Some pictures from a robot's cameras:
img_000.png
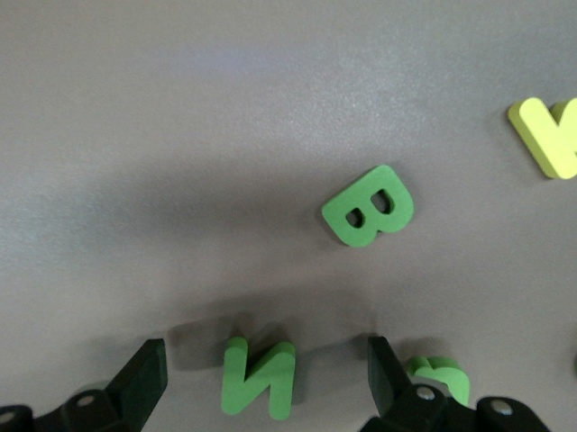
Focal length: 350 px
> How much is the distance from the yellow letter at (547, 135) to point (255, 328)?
about 13.4 cm
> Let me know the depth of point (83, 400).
about 10.3 cm
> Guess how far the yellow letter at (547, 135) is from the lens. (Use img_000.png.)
about 12.4 cm
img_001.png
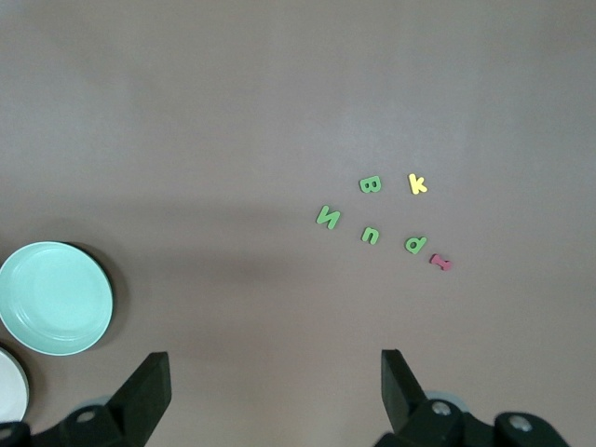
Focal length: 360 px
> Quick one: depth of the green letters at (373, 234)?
about 58.8 cm
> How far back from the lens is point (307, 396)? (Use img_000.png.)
about 15.2 cm
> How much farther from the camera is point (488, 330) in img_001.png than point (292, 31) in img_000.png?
47.9 cm
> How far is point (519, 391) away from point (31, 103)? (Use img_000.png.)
about 23.4 cm
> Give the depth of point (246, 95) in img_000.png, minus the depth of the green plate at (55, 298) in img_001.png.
-48.6 cm
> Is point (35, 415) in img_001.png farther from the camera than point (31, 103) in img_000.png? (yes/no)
yes
